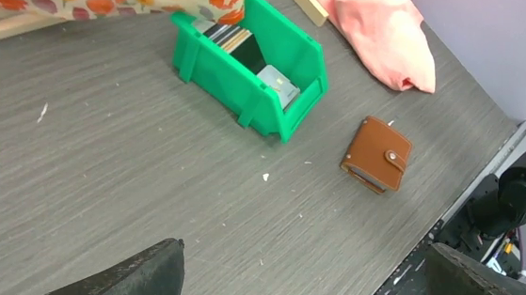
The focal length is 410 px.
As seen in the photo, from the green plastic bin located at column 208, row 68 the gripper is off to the right.
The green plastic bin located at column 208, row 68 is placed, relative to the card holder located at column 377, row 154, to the left in this shot.
